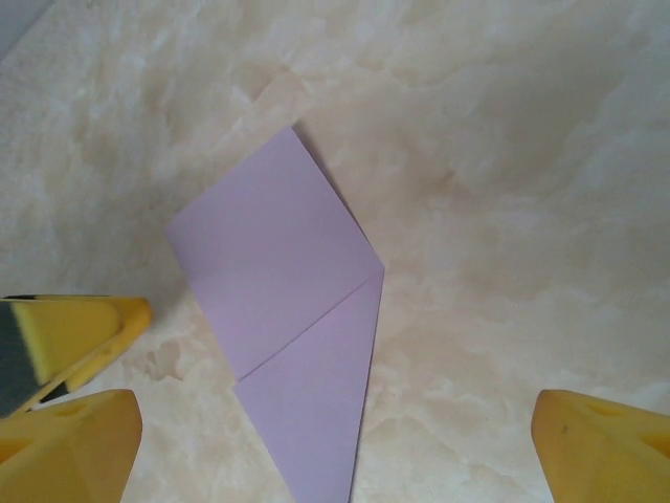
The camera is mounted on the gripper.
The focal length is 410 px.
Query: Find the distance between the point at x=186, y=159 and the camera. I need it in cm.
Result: It's roughly 29.5 cm from the lens.
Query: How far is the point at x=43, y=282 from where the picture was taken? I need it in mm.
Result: That's 421 mm.
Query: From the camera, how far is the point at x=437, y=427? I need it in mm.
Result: It's 167 mm away.
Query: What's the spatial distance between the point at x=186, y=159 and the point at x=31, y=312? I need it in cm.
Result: About 16.2 cm, straight-line.
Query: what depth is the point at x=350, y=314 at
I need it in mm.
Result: Close to 198 mm.
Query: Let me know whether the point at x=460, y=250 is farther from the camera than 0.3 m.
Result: No.
